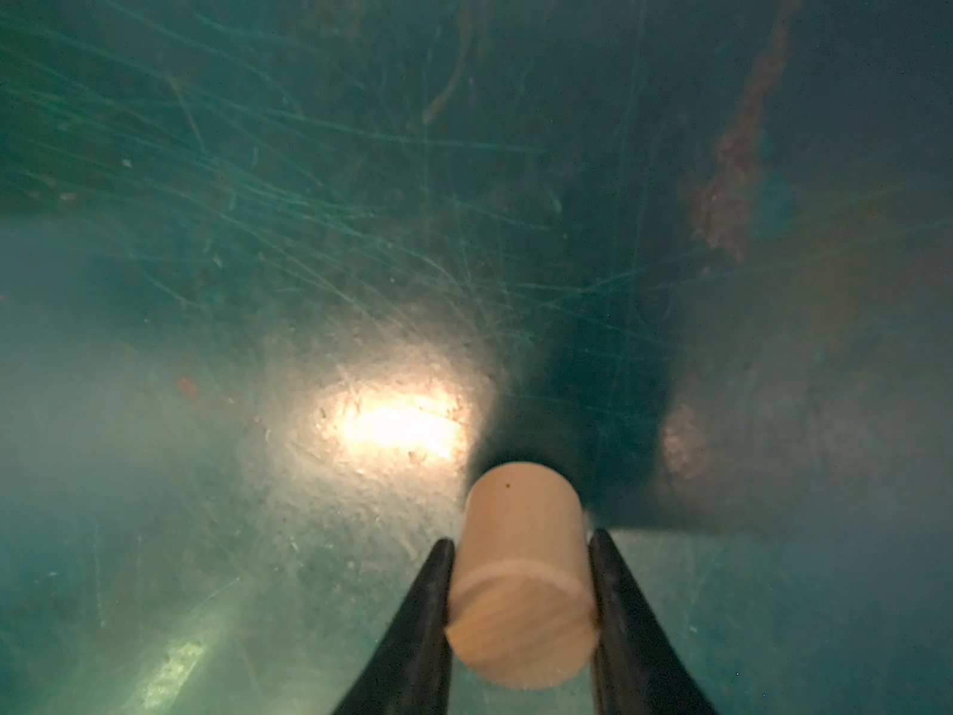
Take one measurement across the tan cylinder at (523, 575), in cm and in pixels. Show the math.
Actual span ≈ 2.6 cm
Opposite edges: (453, 570), (591, 580)
Span in the image = √((591 - 453)² + (580 - 570)²) = 138 px
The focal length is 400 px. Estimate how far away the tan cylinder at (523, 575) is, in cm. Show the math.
Depth = focal length × actual span / span in the image = 400 × 2.6 / 138 = 7.5 cm
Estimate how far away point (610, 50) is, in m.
0.072
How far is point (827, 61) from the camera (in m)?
0.068
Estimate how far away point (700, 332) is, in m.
0.085
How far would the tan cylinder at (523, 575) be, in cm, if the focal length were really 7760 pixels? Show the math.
Depth = focal length × actual span / span in the image = 7760 × 2.6 / 138 = 146.2 cm
